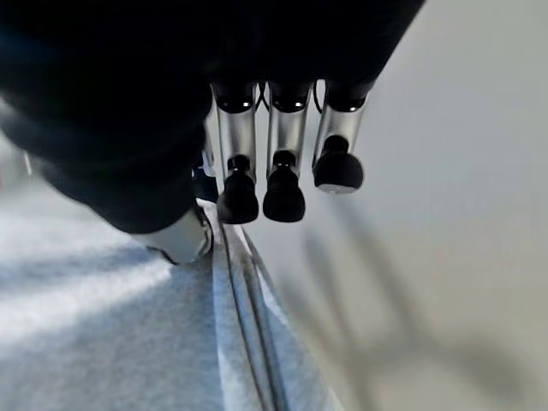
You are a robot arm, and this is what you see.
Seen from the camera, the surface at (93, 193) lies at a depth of 11.3 centimeters.
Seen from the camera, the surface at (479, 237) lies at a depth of 33.0 centimeters.
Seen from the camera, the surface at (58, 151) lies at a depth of 7.5 centimeters.
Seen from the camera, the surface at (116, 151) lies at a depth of 9.4 centimeters.
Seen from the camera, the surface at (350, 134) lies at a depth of 12.2 centimeters.
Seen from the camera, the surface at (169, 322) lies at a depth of 16.4 centimeters.
